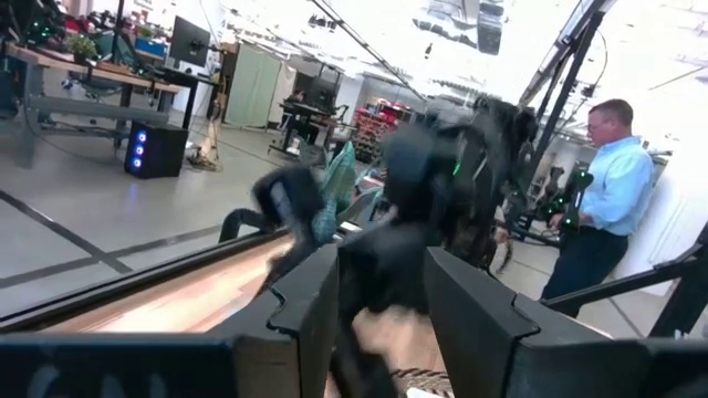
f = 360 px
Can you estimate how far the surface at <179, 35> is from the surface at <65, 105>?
116.9 centimetres
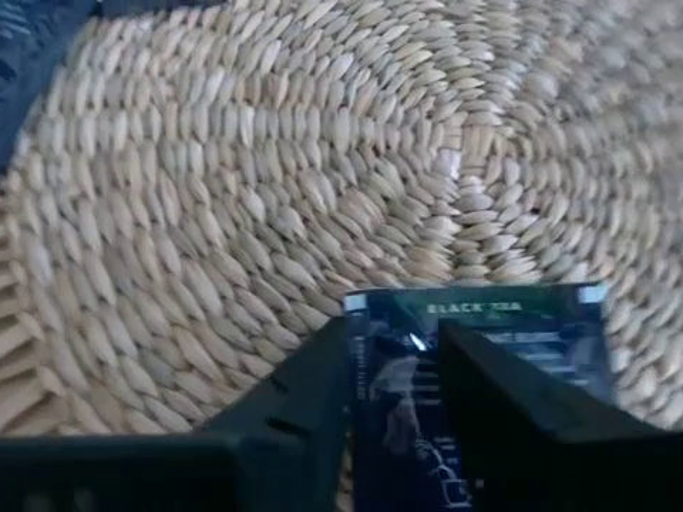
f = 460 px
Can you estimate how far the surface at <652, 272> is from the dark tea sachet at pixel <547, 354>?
4.6 centimetres
